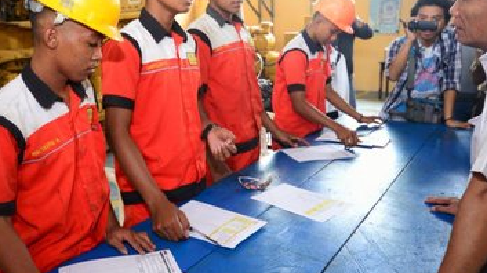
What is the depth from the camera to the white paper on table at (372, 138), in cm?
299.4
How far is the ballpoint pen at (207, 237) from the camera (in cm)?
160.1
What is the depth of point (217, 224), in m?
1.69
